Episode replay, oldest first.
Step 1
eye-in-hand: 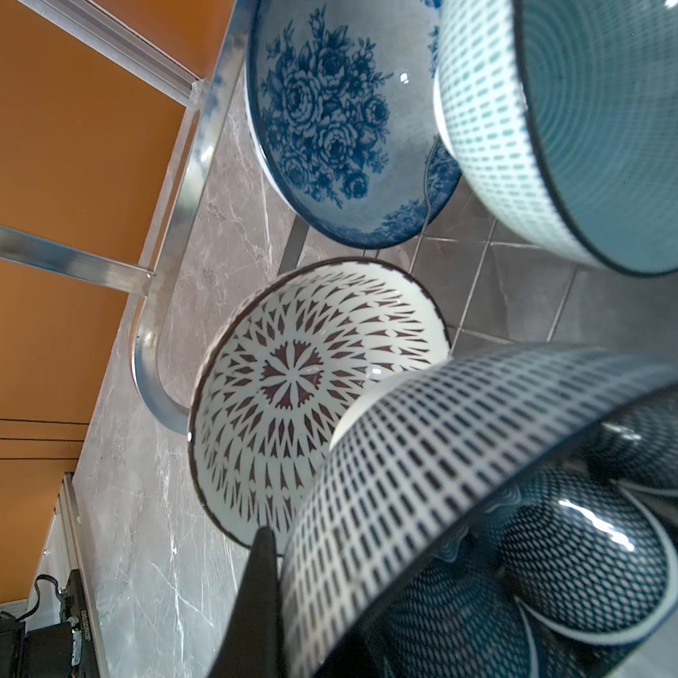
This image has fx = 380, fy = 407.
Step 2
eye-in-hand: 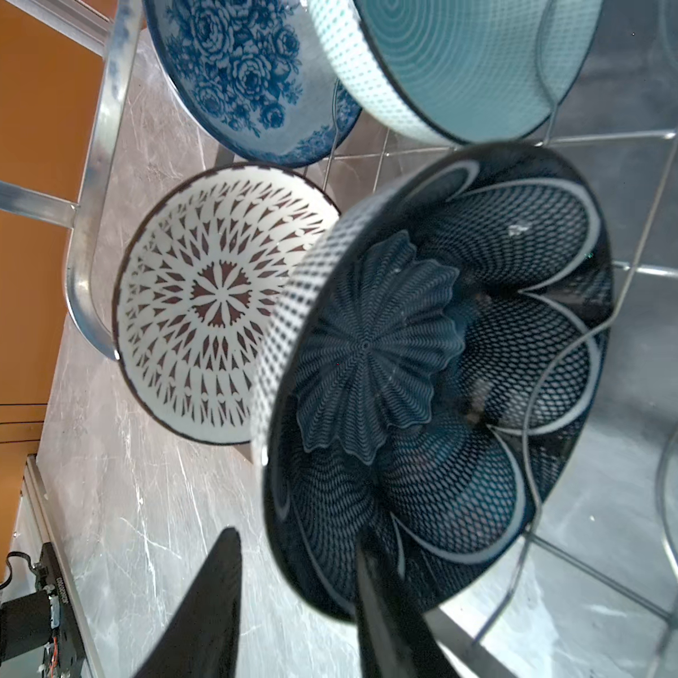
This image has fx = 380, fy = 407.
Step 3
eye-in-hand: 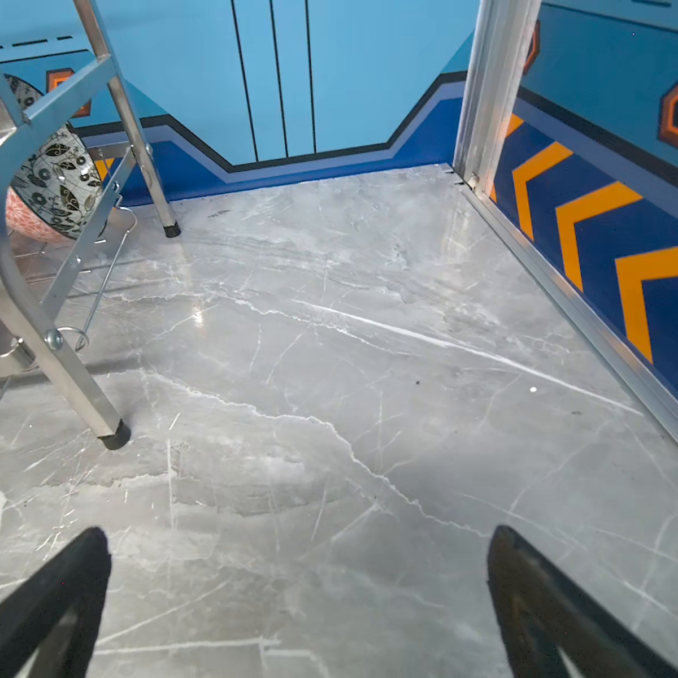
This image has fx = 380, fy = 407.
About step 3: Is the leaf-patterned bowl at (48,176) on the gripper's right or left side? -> left
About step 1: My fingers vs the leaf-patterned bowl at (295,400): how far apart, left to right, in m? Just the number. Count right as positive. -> -0.003
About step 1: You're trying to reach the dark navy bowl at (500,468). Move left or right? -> right
